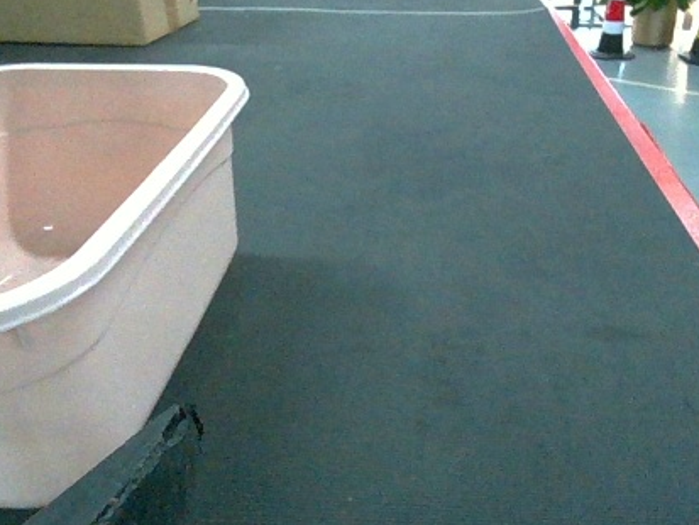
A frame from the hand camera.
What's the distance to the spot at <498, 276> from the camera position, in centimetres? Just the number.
54
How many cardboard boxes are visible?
There is one cardboard box.
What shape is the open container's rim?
Rectangular with rounded corners
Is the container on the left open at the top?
Yes, it is open
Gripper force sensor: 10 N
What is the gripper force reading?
10 N
